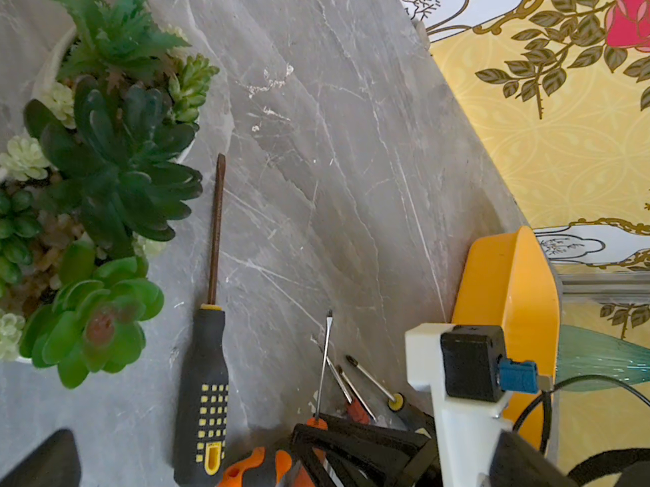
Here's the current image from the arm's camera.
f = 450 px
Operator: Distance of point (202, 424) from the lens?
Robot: 25.4 cm.
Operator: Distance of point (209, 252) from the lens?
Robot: 29.4 cm.
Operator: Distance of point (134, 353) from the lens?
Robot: 18.9 cm.
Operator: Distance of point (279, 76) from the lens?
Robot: 35.8 cm.
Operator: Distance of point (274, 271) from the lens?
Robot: 33.9 cm.
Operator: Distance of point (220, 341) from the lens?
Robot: 27.8 cm.
